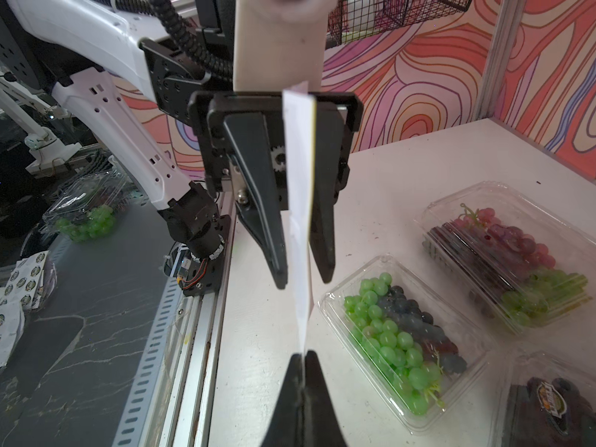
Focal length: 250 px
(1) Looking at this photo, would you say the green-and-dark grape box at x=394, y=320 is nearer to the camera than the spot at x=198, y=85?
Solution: No.
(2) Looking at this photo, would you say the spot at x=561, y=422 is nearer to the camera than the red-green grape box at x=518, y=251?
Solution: Yes.
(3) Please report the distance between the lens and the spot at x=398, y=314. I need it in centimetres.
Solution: 32.2 centimetres.
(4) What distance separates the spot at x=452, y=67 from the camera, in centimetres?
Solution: 64.6 centimetres.
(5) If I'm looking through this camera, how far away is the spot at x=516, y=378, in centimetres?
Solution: 24.9 centimetres.
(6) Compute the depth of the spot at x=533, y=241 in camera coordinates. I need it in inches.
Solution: 13.8 inches.
